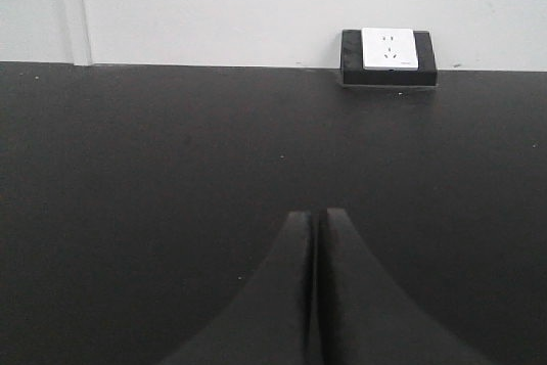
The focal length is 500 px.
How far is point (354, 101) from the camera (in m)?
0.723
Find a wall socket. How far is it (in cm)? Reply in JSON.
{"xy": [390, 48], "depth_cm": 80.5}
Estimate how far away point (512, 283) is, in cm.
37.1
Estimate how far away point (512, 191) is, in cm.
49.4
